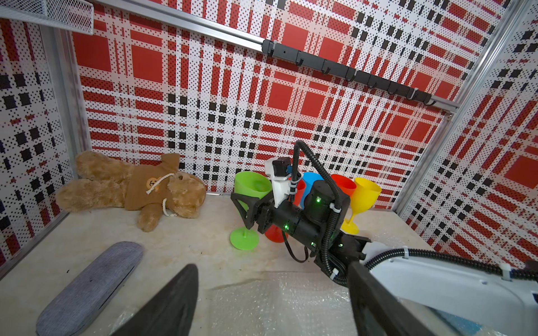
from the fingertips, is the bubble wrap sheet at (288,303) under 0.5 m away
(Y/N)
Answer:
Y
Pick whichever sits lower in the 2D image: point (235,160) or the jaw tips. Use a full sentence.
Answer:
The jaw tips are lower in the 2D image.
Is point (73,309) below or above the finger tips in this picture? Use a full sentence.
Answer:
In the picture, point (73,309) is below the finger tips.
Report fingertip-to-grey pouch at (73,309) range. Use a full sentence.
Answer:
Measured from the fingertips, the grey pouch is 0.379 m away.
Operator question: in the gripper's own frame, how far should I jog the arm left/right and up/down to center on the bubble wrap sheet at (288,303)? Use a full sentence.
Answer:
The alignment correction needed for the bubble wrap sheet at (288,303) in gripper coordinates is 0.035 m to the right and 0.332 m down.
